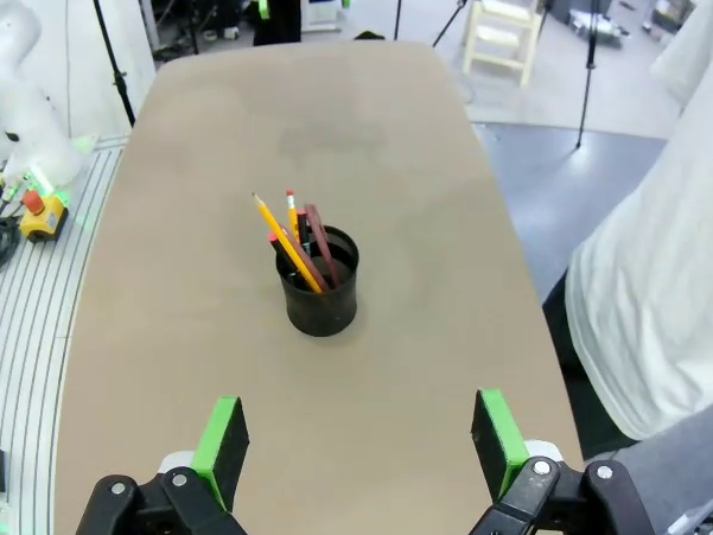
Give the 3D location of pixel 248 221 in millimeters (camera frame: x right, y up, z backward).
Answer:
(-146, 63, -569)

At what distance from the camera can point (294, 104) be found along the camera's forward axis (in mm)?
717

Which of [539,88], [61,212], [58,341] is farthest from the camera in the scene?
[539,88]

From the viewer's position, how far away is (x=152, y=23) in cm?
257.7

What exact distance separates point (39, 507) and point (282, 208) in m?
0.595

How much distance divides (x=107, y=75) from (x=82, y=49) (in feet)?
0.666

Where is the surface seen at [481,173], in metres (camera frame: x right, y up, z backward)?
(0.191, 0.145, -0.634)

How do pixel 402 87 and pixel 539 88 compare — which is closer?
pixel 402 87

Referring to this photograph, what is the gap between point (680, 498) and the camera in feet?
3.702

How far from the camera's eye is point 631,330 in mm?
476

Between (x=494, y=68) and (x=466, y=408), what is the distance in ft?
9.100

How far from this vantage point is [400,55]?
0.829 metres

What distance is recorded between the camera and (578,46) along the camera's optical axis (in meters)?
3.021

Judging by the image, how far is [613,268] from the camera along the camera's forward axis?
0.520 m

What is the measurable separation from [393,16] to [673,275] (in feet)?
10.233

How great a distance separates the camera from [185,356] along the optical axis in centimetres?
46.0

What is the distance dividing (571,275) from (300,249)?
462mm

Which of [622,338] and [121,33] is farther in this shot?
[121,33]

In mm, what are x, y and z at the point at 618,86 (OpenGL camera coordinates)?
(2039, 1428, -2710)

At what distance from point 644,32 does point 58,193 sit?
217.34 inches

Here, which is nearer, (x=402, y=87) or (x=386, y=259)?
(x=386, y=259)

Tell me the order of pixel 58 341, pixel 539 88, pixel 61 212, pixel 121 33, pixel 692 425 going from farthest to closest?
pixel 539 88 → pixel 121 33 → pixel 692 425 → pixel 61 212 → pixel 58 341

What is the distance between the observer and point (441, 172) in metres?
0.632
